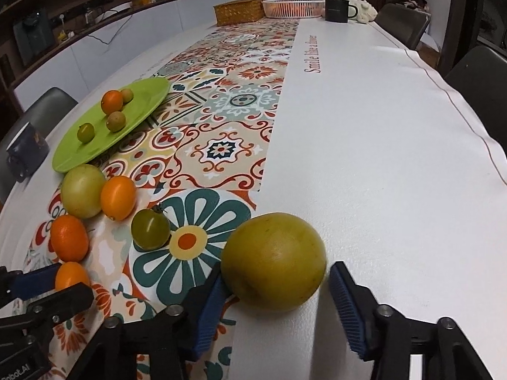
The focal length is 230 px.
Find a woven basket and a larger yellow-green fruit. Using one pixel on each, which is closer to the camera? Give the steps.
Woven basket: at (231, 16), depth ~ 61.5 cm
Larger yellow-green fruit: at (272, 260), depth ~ 9.0 cm
Compare the depths: 9.0 < 61.5
Answer: larger yellow-green fruit
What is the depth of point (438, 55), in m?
1.14
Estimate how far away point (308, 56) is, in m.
0.33
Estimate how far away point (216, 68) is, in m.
0.32
